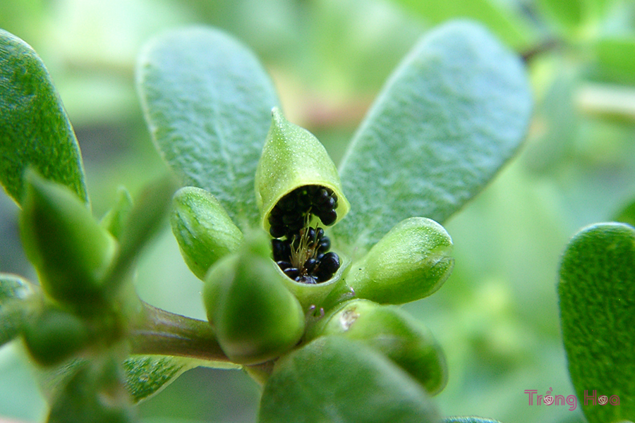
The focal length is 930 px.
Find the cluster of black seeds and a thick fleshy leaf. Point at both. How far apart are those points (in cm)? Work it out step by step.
Cluster of black seeds: at (303, 237), depth ≈ 4.0 cm
Thick fleshy leaf: at (434, 132), depth ≈ 4.6 cm
Difference in the image plane ≈ 0.8 cm
Depth difference = 4.6 - 4.0 = 0.6 cm
Straight-line distance = √(difference in the image plane² + depth difference²) = √(0.8² + 0.6²) = 1.0 cm
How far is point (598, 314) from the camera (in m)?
0.040
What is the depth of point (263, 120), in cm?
4.5
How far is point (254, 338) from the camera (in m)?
0.033
